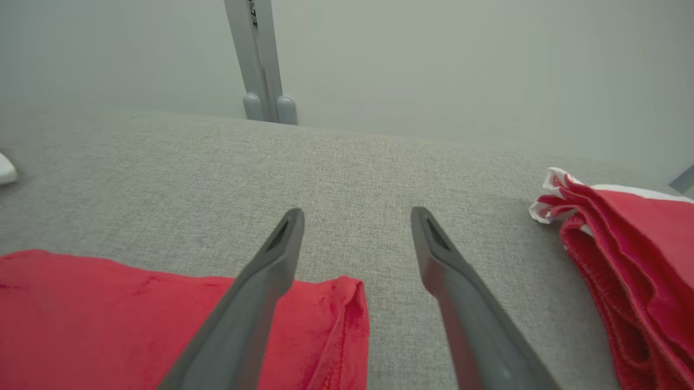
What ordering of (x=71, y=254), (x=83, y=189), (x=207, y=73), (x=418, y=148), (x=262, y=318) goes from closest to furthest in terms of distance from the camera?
(x=262, y=318), (x=71, y=254), (x=83, y=189), (x=418, y=148), (x=207, y=73)

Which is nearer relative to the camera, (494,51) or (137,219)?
(137,219)

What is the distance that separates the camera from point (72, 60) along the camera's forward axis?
539 mm

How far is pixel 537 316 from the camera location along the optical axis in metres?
0.150

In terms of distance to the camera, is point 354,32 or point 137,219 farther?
point 354,32

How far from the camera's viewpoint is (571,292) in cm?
16.1

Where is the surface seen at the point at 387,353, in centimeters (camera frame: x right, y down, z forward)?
(2.2, 8.1, 13.2)

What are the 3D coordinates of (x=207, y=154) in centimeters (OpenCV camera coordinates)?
(-11.7, -3.2, 22.7)

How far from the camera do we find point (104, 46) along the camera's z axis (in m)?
0.510

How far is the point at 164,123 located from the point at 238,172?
114 mm

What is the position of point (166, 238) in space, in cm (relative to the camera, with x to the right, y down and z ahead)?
(-11.2, 2.9, 16.6)

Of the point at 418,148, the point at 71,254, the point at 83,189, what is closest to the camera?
the point at 71,254

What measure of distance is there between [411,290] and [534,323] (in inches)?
2.80

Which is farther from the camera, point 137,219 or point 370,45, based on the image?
point 370,45

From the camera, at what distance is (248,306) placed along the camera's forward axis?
66 mm

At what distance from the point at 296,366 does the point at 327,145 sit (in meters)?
0.181

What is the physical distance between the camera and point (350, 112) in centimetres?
56.5

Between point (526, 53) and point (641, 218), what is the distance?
413 millimetres

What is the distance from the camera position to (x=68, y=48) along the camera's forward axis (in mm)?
520

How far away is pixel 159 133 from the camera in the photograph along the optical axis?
9.66 inches

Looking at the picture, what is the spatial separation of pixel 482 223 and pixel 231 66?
533mm

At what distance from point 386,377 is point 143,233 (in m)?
0.166

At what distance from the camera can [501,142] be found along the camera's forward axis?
56.8 cm
